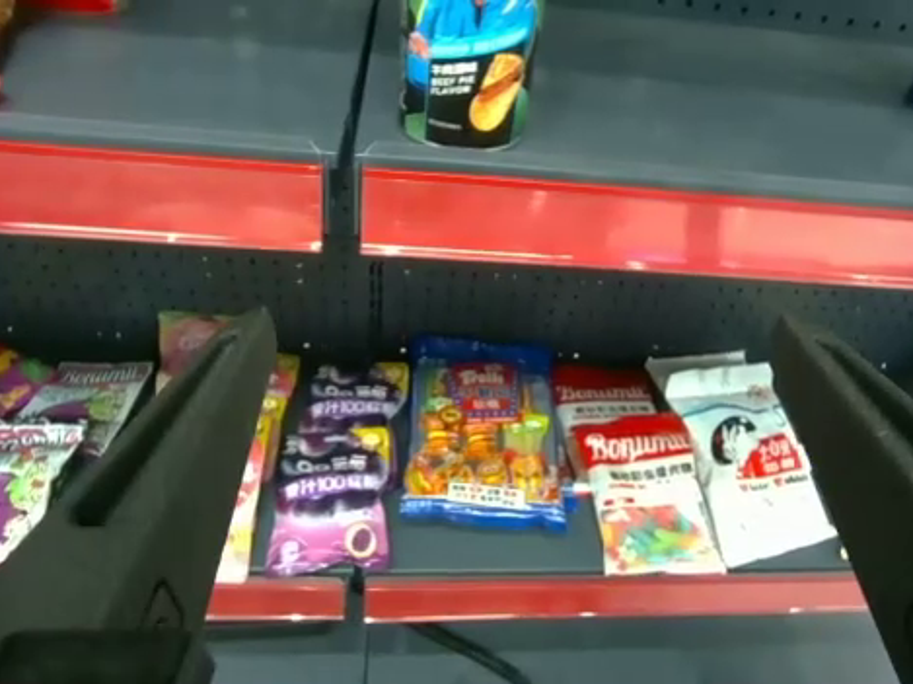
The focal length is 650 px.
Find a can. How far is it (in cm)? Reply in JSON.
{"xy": [468, 38], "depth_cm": 27.9}
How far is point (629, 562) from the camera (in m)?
0.620
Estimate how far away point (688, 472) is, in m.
0.662
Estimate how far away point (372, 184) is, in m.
0.296
